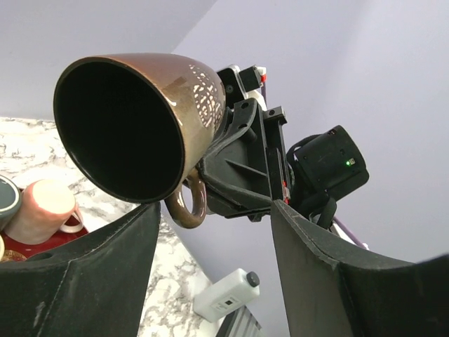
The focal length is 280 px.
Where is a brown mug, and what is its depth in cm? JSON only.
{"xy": [119, 126], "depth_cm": 14.8}
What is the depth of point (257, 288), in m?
0.665
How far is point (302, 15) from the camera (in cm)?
69.1
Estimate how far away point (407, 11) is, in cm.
61.7
